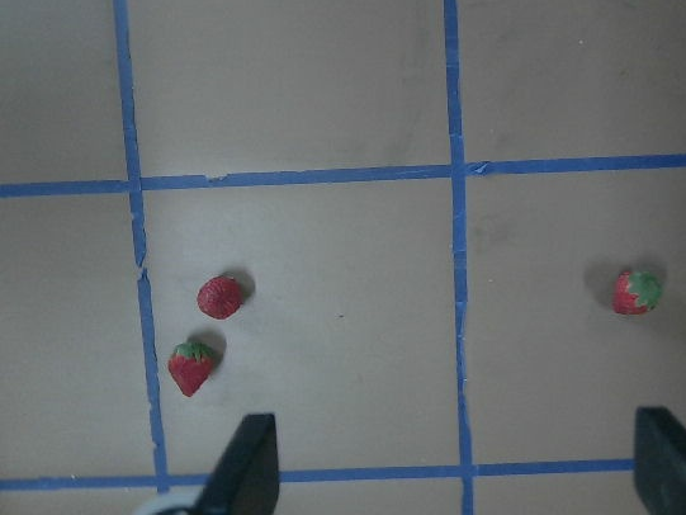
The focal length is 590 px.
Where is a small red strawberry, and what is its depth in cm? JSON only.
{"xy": [638, 289], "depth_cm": 42.5}
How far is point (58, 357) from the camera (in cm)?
46.2
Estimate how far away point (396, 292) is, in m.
0.454
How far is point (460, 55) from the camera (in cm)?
43.5
